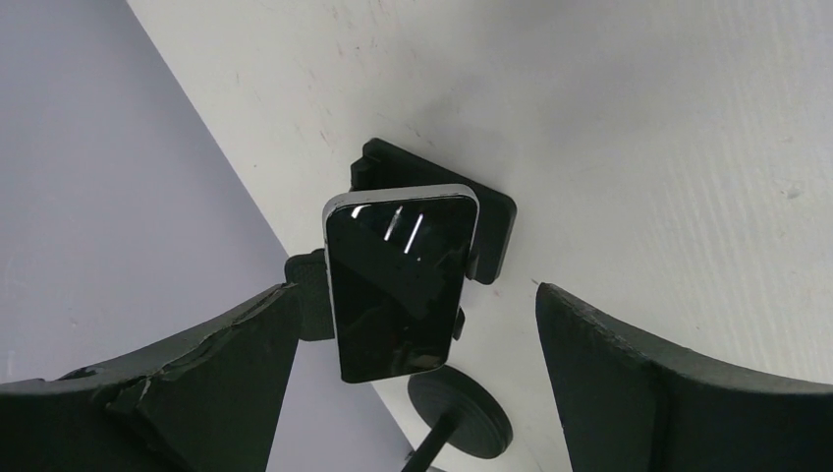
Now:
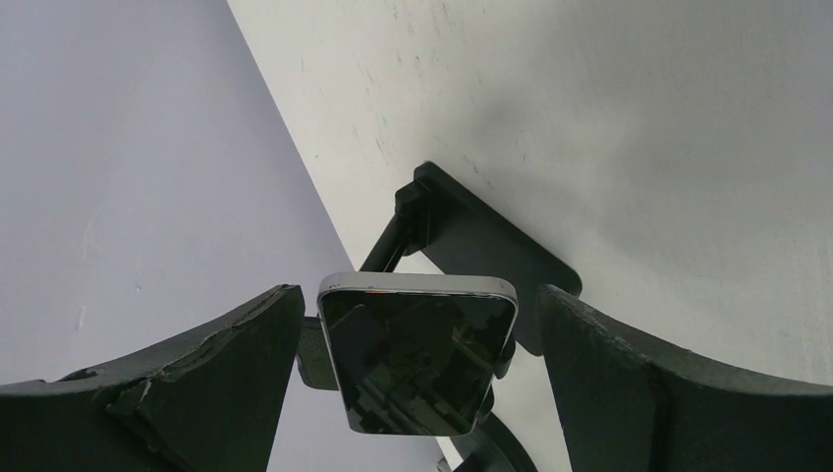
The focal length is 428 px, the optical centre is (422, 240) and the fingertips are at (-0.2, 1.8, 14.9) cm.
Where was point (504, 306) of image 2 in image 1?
[469, 206]
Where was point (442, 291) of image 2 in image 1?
[423, 196]
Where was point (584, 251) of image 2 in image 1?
[514, 177]
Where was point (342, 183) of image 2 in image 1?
[283, 185]
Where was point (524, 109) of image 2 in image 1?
[457, 72]
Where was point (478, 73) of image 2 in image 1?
[413, 50]
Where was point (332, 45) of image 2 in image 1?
[271, 52]
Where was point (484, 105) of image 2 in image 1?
[421, 76]
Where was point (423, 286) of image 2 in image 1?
[408, 195]
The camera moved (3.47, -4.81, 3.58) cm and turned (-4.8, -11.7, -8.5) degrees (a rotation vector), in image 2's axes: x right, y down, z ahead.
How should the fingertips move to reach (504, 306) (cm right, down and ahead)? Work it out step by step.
In image 1: (469, 206)
Lens distortion: small
Corrected for the turn = (469, 206) rotated by (4.8, 11.7, 8.5) degrees = (569, 182)
Disparity in y = 182 - 306 = -124 px
Pixels from centre = 182 - 240 = -58 px
Depth = (focal length × move down - pixels from centre × move ahead) / disparity = (428 × (-4.81) - (-58) × 3.58) / (-124) = (-2058.68 - (-207.64)) / (-124) = -1851.04 / (-124) = 14.9 cm
Right of the camera = (x - centre x) × depth / focal length = (504 - 422) × 14.9 / 428 = 2.9 cm
Down from the camera = (y - centre y) × depth / focal length = (306 - 240) × 14.9 / 428 = 2.3 cm
From the fingertips = (right, down, depth) - fingertips = (2.9, 2.3, 14.9) - (-0.2, 1.8, 14.9) = (3.1, 0.5, 0.0) cm
Between the fingers? maybe
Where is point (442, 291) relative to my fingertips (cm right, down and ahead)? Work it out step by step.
In image 1: (423, 196)
Lens distortion: small
Corrected for the turn = (423, 196) rotated by (4.8, 11.7, 8.5) degrees = (522, 165)
Disparity in y = 165 - 291 = -126 px
Pixels from centre = 165 - 240 = -75 px
Depth = (focal length × move down - pixels from centre × move ahead) / disparity = (428 × (-4.81) - (-75) × 3.58) / (-126) = (-2058.68 - (-268.5)) / (-126) = -1790.18 / (-126) = 14.2 cm
Right of the camera = (x - centre x) × depth / focal length = (442 - 422) × 14.2 / 428 = 0.7 cm
Down from the camera = (y - centre y) × depth / focal length = (291 - 240) × 14.2 / 428 = 1.7 cm
From the fingertips = (right, down, depth) - fingertips = (0.7, 1.7, 14.2) - (-0.2, 1.8, 14.9) = (0.9, -0.1, -0.7) cm
Between the fingers? yes
